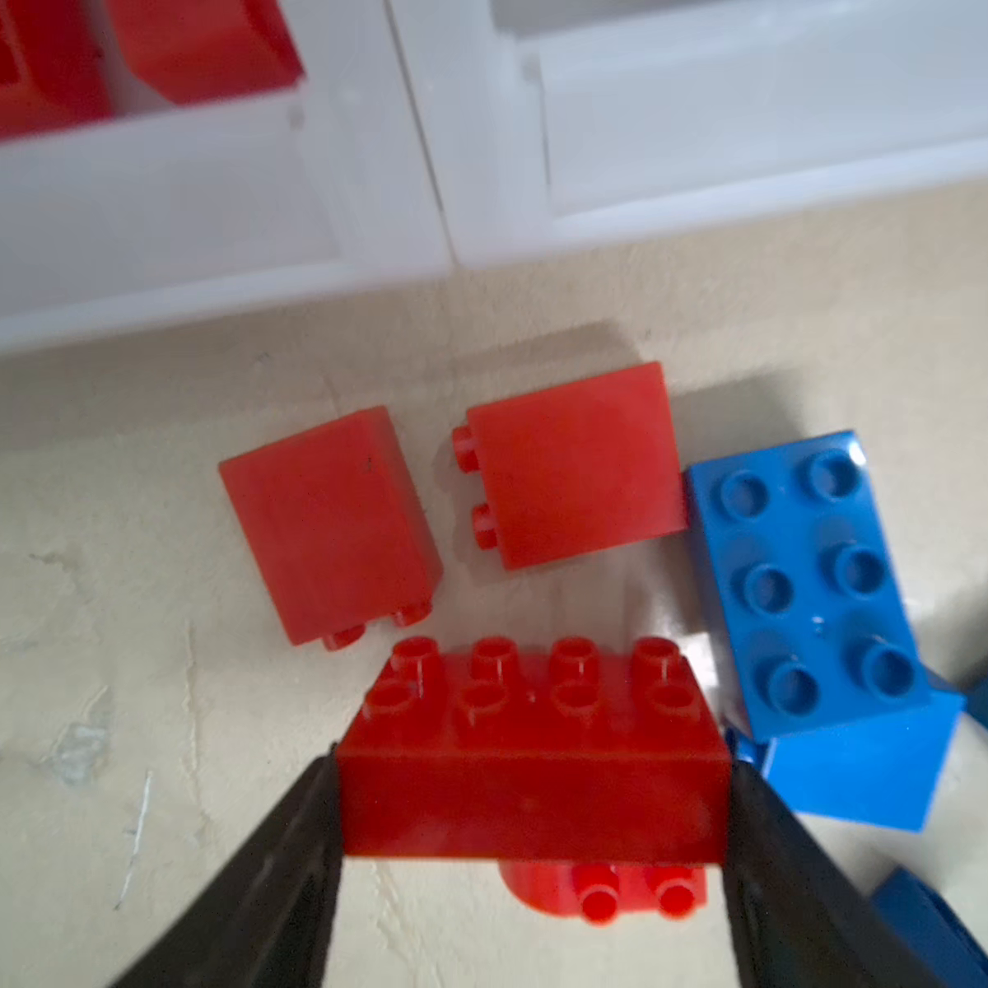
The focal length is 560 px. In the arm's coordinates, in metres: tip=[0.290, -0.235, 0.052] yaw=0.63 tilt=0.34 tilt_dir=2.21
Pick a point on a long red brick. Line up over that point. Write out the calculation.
Long red brick: at (533, 771)
Spot straight below the gripper: (535, 799)
Offset right in the image ≈ -0.001 m
Offset up in the image ≈ 0.009 m
Image right, in the arm's axes = (cos(yaw), sin(yaw)) = (cos(0.63), sin(0.63)) = (0.808, 0.589)
Image up, in the arm's axes = (-sin(yaw), cos(yaw)) = (-0.589, 0.808)
Move = offset right · image right + offset up · image up = -0.001 · (0.808, 0.589) + 0.009 · (-0.589, 0.808) = (-0.006, 0.007) m
Goal = tip + move = (0.290, -0.235) + (-0.006, 0.007) = (0.284, -0.228) m
Distance to move = √((-0.006)² + 0.007²) = 0.009 m
Lined up before the move (within 0.02 m)? 0.009 < 0.02, so yes
